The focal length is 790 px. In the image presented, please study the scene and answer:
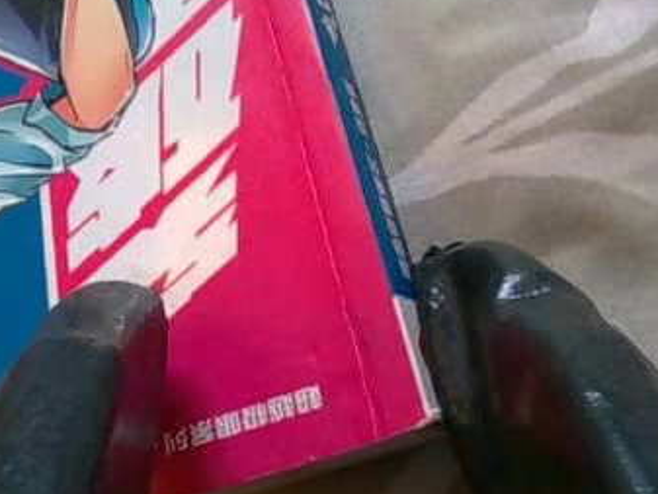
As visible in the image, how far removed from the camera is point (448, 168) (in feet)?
0.364

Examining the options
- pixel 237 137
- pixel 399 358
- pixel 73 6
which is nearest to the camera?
pixel 399 358

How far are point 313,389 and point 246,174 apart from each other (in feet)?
0.111

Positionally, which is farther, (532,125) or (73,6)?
(73,6)

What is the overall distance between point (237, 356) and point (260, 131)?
0.033 meters

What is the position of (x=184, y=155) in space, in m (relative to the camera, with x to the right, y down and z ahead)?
(-0.022, -0.014, 0.119)

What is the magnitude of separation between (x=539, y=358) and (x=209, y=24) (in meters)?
0.077

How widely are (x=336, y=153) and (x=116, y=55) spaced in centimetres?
4.8

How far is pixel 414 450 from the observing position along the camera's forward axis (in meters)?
0.100

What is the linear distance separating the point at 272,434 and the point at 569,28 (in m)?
0.069

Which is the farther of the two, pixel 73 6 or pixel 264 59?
pixel 73 6

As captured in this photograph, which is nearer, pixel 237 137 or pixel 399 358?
pixel 399 358

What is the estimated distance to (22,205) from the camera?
129 mm

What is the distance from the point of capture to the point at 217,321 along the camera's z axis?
107 mm

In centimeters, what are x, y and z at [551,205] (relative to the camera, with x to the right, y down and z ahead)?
(2.9, -0.5, 10.5)

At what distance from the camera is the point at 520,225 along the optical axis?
0.105 metres

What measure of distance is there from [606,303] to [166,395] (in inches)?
2.33

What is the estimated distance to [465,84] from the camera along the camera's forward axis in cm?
11.5

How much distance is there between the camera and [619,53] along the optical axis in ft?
0.356

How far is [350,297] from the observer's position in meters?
0.100

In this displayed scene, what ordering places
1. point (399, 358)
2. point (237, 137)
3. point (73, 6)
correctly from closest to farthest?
point (399, 358) < point (237, 137) < point (73, 6)

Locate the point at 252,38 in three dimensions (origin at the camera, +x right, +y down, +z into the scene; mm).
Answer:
(-12, -32, 121)

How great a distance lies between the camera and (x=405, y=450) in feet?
0.330
